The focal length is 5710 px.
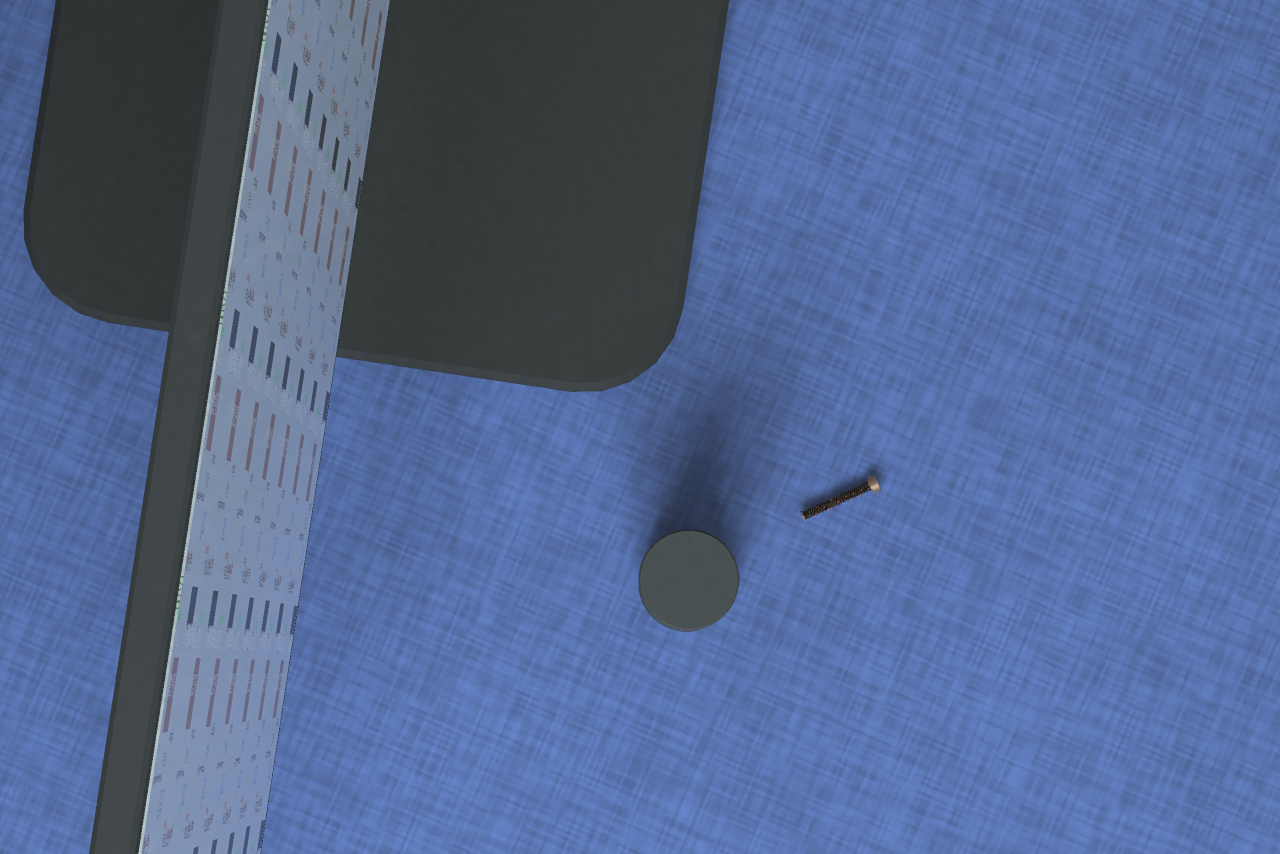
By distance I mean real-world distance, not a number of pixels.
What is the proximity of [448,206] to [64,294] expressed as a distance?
100 millimetres

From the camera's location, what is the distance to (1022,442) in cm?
145.9

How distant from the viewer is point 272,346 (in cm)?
115.2

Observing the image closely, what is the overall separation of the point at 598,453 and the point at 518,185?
0.235 feet

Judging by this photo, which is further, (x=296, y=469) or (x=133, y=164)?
(x=133, y=164)

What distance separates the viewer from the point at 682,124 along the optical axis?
4.766ft

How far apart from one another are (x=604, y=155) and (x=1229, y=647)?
0.20 m

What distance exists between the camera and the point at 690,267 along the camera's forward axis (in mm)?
1461

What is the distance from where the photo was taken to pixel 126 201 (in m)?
1.45

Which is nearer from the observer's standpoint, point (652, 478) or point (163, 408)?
point (163, 408)

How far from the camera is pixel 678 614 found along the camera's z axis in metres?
1.40

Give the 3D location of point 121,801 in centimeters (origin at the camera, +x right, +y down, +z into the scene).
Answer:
(-9.2, 6.6, 100.7)

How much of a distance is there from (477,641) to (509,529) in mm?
30

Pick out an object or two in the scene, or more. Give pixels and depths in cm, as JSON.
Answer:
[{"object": "bolt", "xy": [843, 497], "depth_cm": 145.5}]

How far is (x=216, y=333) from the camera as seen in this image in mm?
1017

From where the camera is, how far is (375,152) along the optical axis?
1.45 m

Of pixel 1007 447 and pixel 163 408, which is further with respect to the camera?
pixel 1007 447

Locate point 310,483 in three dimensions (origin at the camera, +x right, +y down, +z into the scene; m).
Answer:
(-0.078, 0.013, 1.342)
